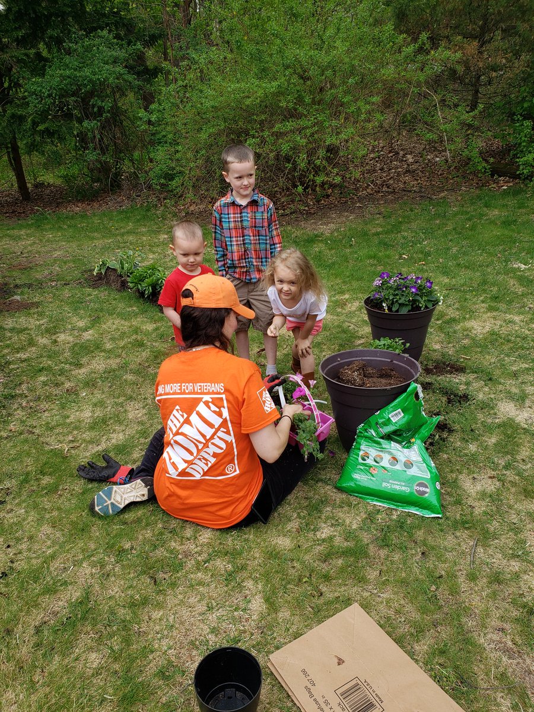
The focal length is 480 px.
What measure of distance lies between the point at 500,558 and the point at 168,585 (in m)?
1.60

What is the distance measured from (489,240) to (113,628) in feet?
21.9

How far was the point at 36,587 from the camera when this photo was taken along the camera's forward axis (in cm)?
230

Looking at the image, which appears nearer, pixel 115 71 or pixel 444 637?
pixel 444 637

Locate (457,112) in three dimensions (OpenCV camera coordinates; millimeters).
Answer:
(3359, -4289, 8422)

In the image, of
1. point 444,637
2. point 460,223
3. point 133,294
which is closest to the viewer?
point 444,637

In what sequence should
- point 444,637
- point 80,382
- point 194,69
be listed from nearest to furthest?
1. point 444,637
2. point 80,382
3. point 194,69

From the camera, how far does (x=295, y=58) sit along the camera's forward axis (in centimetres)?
738

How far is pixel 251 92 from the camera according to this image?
7535 millimetres

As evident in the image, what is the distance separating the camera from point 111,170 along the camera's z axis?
1161 centimetres

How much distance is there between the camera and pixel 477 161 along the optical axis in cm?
895

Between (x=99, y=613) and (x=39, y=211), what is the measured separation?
11158 millimetres

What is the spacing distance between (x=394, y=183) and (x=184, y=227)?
8.16 metres

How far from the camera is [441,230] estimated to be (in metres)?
7.45

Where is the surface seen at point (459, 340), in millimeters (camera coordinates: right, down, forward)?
(1753, -143, 4355)

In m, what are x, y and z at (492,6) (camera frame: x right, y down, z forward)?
(3.84, -5.95, 8.16)

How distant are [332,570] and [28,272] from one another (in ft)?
21.7

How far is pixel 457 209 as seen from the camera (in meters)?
8.33

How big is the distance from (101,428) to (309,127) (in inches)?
248

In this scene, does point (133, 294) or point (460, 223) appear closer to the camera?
point (133, 294)

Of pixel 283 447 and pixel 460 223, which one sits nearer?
pixel 283 447

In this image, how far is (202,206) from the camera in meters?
9.88

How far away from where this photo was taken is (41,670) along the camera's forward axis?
194 cm
